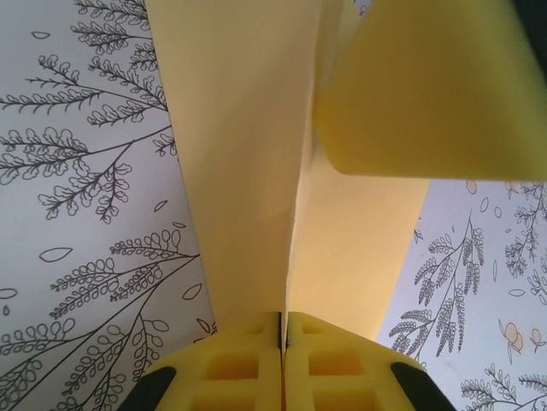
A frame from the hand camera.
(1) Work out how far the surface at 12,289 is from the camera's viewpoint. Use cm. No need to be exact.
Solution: around 8 cm
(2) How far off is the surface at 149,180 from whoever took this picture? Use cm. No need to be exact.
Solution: around 10 cm
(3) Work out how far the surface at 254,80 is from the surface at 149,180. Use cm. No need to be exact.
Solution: around 5 cm
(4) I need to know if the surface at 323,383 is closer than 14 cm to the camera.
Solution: yes
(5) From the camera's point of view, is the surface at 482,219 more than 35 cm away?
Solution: no
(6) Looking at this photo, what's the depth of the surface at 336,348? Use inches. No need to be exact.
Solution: around 3 in
